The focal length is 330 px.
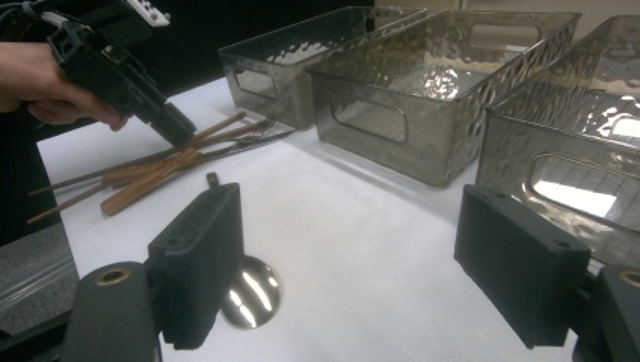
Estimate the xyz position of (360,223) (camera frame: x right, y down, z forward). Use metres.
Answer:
(0.030, 0.032, 0.247)

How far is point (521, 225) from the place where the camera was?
74 millimetres

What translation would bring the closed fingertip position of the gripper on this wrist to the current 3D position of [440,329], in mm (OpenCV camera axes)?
(56, 73, 63)

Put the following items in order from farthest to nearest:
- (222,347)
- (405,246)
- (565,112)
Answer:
(565,112) > (405,246) > (222,347)

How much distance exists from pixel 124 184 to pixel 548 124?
413 millimetres

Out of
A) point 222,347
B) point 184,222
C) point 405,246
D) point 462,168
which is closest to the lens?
point 184,222

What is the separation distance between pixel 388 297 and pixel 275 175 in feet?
0.534

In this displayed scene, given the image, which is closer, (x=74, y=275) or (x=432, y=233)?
(x=432, y=233)

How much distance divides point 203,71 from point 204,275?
3.703ft

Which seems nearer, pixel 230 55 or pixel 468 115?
pixel 468 115

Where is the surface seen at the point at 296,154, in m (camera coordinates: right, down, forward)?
(-0.024, -0.027, 0.338)

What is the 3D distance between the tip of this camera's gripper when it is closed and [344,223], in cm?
14.0

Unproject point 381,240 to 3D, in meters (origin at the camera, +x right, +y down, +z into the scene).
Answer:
(0.043, 0.042, 0.232)

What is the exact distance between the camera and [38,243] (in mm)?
1231

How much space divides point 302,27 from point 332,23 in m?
0.067

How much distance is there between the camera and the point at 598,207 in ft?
0.584

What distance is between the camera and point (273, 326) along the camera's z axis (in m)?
0.189

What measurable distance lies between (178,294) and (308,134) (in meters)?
0.316

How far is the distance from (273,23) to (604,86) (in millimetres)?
1047

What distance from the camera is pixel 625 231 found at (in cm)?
17.2

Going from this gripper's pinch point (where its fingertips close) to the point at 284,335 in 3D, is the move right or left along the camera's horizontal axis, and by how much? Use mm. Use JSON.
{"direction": "left", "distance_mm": 28}

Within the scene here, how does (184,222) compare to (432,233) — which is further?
(432,233)

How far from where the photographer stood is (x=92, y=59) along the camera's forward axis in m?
0.272

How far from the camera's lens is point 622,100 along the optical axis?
0.337 m

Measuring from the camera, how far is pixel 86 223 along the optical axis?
0.953ft

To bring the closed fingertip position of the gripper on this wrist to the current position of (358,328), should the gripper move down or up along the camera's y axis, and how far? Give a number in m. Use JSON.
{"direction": "down", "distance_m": 0.075}

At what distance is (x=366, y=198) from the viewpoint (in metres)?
0.269
